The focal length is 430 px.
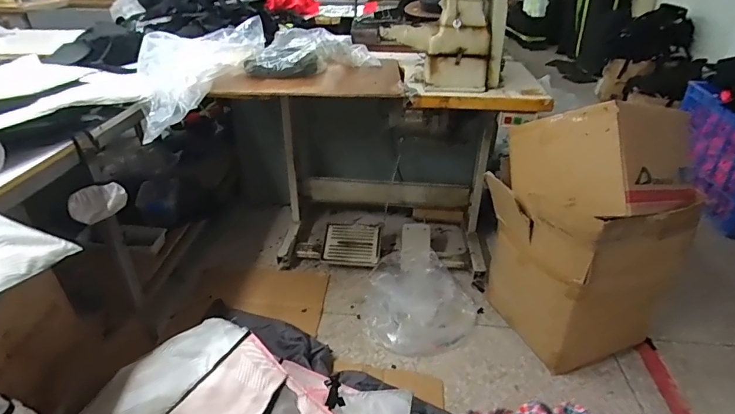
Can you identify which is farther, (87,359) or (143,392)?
(87,359)

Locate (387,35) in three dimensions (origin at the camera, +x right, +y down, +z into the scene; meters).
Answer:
(0.062, -0.536, 1.343)

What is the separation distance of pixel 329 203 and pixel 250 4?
1025mm

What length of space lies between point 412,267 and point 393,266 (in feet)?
0.24

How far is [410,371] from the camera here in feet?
4.36

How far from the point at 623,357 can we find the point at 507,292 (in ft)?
1.38

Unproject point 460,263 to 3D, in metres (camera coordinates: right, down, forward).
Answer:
(0.376, 0.229, 1.746)

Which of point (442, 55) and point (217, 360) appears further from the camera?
point (442, 55)

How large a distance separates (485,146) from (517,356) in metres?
0.76

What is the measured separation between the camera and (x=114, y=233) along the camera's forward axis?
1241 millimetres

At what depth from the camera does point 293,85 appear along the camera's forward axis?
4.435 feet

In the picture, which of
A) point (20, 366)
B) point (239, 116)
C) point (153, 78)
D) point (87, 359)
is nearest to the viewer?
point (20, 366)

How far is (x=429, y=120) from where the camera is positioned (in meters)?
1.67

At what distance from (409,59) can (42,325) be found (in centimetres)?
141.1

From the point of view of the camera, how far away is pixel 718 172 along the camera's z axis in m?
2.22

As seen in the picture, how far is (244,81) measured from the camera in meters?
1.34

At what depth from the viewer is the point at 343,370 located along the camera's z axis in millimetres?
1319

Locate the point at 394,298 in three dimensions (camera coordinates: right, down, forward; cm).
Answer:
(9.6, 32.4, 152.7)

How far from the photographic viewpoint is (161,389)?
3.314ft

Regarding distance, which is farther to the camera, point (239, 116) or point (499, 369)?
point (239, 116)

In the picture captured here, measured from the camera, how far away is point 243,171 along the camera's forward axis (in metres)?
2.14

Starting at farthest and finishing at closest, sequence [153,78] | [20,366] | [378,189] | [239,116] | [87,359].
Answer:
[239,116] → [378,189] → [153,78] → [87,359] → [20,366]

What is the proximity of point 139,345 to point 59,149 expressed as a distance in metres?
0.65
